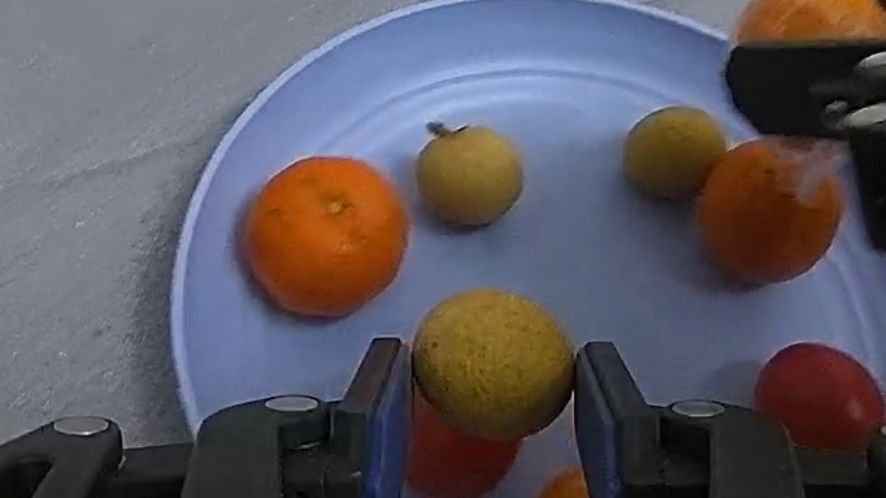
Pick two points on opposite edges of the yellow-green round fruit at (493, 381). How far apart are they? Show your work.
Actual span ~ 2.3 cm
Endpoints: (493, 290), (493, 438)
Apparent span = 438 - 290 = 148 px
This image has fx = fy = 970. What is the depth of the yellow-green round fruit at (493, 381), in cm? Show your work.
Distance = focal length * actual span / apparent span = 970 * 2.3 / 148 = 15.1 cm
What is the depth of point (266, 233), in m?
0.22
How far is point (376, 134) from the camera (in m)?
0.26
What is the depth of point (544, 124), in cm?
27.6
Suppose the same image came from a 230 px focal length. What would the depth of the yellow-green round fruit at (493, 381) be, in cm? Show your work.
Distance = focal length * actual span / apparent span = 230 * 2.3 / 148 = 3.6 cm
